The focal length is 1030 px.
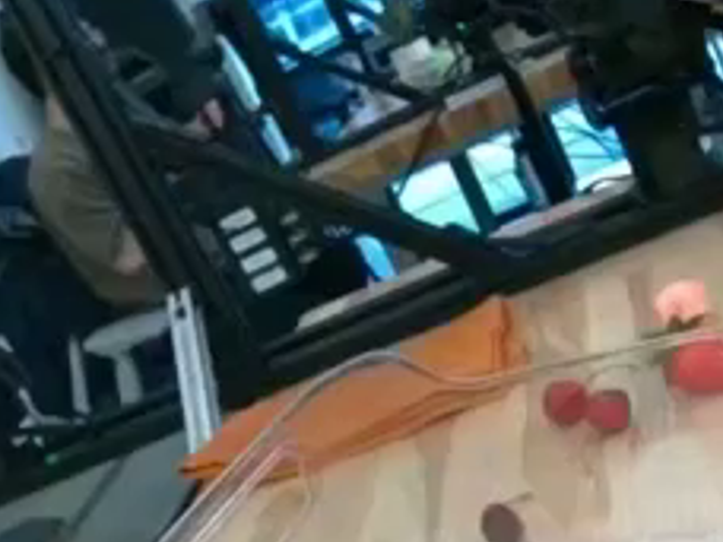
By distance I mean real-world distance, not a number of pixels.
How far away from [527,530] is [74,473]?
0.527 meters

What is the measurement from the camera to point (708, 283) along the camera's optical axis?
0.623 metres

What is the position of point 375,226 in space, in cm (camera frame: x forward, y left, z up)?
(76.5, -1.0, 3.1)

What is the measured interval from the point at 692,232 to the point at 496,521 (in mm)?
322

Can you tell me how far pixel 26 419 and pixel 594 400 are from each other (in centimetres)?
55.7

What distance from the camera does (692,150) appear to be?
0.723 meters

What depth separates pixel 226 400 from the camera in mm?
821

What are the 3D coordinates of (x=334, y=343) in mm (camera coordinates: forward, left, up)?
(811, 21, -58)

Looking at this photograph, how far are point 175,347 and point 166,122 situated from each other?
0.173 m

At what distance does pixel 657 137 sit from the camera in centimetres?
72.2

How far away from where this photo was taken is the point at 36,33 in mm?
761

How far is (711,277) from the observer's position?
625 millimetres

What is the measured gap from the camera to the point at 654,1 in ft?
1.703

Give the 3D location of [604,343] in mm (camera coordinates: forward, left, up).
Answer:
(611, -142, -43)

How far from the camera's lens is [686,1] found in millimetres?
554

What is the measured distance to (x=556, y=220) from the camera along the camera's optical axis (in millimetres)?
820

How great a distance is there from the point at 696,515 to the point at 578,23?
0.266 meters
